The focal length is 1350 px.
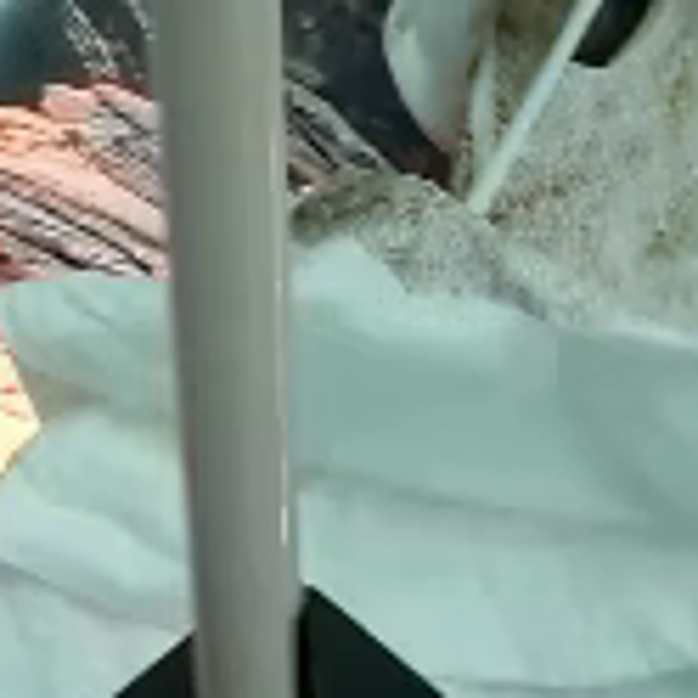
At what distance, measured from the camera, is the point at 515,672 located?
0.513 metres

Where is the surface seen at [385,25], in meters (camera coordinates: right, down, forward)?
(0.014, -0.129, 0.552)

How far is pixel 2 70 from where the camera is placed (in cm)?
50.4

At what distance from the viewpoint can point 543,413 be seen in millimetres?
536

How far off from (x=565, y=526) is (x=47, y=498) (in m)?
0.200

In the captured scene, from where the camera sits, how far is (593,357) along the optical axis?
1.786 ft

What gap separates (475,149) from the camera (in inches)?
21.49

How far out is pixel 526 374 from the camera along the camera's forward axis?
1.754 feet

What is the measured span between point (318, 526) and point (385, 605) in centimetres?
3.9

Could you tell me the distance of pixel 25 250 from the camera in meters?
0.492

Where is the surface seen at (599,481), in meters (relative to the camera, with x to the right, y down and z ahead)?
(0.098, 0.052, 0.537)

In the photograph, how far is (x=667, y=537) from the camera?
1.774 feet

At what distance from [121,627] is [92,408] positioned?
0.263ft

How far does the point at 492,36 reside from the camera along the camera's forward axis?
55.5 cm

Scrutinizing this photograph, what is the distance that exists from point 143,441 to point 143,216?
0.283 feet

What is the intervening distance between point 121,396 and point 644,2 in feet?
0.902

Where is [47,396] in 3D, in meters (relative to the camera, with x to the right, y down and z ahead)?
(-0.108, 0.017, 0.480)

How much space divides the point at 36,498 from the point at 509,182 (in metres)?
0.222
